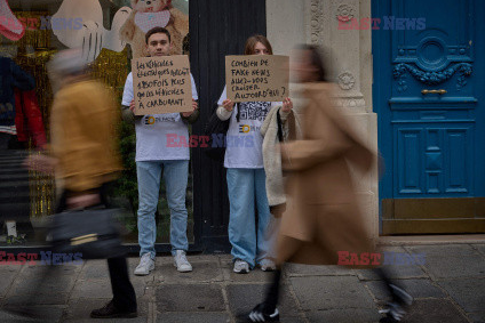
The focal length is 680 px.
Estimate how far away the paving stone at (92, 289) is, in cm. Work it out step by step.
Opposite edges: (73, 290), (111, 291)
Physical span: about 31.3 cm
Span in the image = sqrt((111 - 73)^2 + (291 - 290)^2) = 38 px
Depth = focal length * physical span / span in the image = 680 * 31.3 / 38 = 560.1 cm
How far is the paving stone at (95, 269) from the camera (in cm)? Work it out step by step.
Opposite edges: (82, 269), (108, 269)
Physical span: about 23.1 cm
Span in the image = 108 - 82 = 26 px
Depth = focal length * physical span / span in the image = 680 * 23.1 / 26 = 604.2 cm
